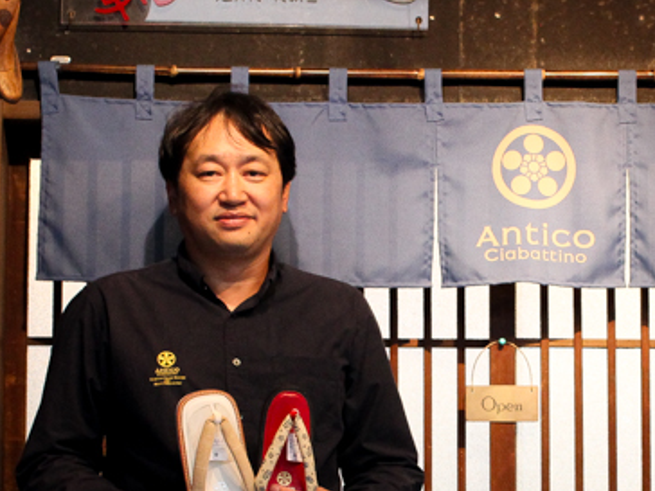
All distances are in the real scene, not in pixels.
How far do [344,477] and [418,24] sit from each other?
1720 mm

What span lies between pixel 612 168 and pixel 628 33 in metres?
0.49

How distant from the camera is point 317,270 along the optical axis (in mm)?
3921

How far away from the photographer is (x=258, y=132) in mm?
3087

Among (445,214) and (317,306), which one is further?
(445,214)

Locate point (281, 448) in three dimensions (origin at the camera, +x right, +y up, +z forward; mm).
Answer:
(-92, -409, 2540)

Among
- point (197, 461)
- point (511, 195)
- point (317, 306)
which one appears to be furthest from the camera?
point (511, 195)

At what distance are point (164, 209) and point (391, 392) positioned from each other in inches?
49.0

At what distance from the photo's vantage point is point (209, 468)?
2.51 metres

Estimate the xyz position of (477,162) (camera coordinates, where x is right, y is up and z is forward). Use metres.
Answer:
(0.47, 0.26, 3.97)

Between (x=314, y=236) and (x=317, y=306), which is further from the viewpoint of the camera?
(x=314, y=236)

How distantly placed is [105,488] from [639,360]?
2.00m

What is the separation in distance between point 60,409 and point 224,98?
0.86 meters

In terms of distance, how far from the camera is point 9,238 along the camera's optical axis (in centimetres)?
418

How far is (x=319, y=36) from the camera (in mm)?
4149

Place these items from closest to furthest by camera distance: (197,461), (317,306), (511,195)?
(197,461)
(317,306)
(511,195)

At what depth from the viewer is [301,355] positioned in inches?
115

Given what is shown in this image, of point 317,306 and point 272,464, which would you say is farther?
point 317,306

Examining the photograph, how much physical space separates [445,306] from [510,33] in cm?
92

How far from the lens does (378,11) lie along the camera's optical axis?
4.14m

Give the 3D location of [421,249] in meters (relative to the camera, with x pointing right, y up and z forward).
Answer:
(0.29, -0.01, 3.93)

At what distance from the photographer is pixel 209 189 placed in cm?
303

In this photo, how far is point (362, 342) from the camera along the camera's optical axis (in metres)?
3.02
